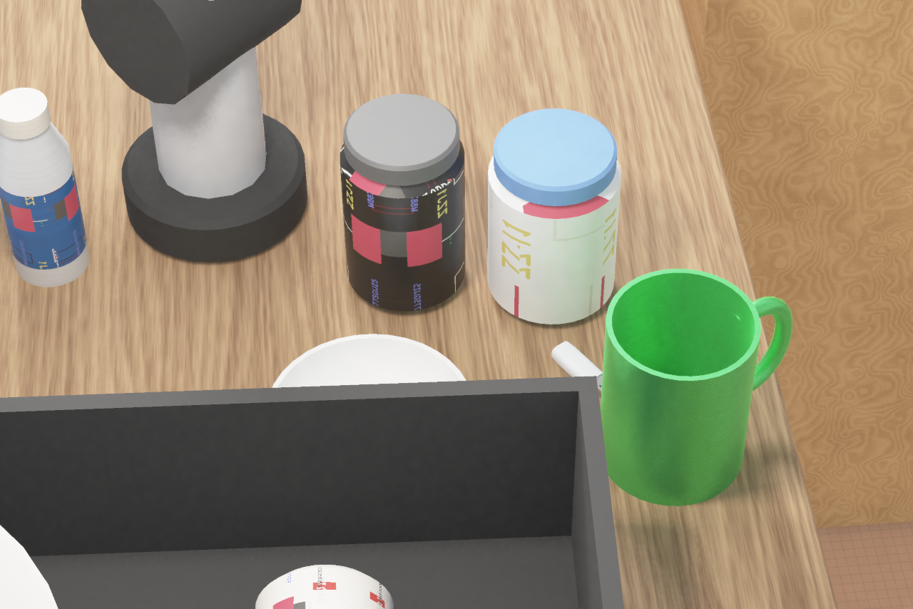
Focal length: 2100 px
will need to grip the jar at [404, 202], how wide is it
A) 0.5 feet
B) 1.1 feet
C) 2.4 feet
D) 0.2 feet
D
Estimate the distance between the camera and the jar at [404, 202].
A) 1.8 feet
B) 8.3 feet
C) 0.8 feet
D) 3.9 feet
D
wondering how long the jar at [404, 202] is
A) 0.7 feet
B) 0.4 feet
C) 0.3 feet
D) 1.1 feet
B
